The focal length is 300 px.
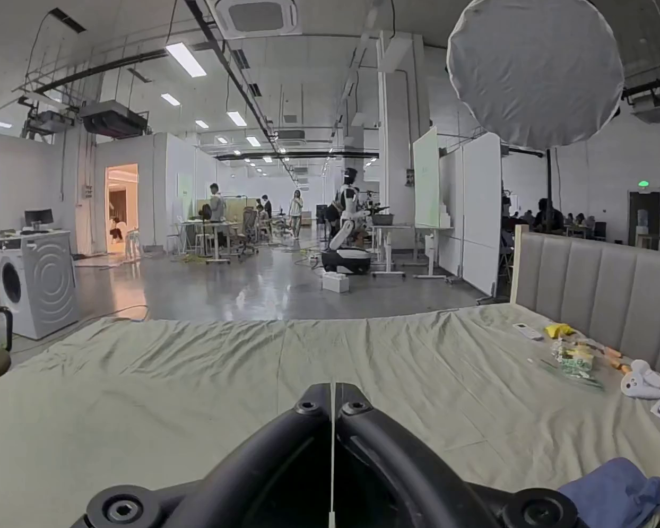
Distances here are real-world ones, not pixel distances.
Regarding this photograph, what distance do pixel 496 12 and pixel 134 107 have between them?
26.284 ft

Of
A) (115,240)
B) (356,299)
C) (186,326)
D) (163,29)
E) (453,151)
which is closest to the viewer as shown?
(186,326)

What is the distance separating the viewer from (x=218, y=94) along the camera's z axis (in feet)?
22.01

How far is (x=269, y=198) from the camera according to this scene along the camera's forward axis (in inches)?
286.33

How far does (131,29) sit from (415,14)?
587.4cm

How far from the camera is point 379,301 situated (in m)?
3.09

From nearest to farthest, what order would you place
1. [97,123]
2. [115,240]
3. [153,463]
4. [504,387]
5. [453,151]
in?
[153,463] → [504,387] → [453,151] → [97,123] → [115,240]

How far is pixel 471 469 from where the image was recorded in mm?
418

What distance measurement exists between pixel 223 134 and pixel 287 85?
7.682 feet

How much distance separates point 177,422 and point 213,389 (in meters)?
0.15

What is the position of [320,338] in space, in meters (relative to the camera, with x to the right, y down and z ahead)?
(-0.034, 0.259, 1.033)

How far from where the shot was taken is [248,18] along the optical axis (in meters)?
2.64

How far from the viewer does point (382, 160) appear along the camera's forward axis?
6018mm

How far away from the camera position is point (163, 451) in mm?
450

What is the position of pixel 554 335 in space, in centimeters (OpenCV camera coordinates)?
(79.6, 26.0, 86.7)

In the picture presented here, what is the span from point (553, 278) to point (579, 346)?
44.1 cm

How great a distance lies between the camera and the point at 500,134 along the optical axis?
1264mm

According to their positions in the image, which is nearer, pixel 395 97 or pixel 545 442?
pixel 545 442

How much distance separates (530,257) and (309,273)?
366.6 centimetres

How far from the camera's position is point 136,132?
596.8cm

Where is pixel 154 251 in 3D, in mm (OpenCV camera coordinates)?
(-4161, -264, 6410)

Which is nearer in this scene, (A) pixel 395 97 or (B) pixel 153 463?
(B) pixel 153 463
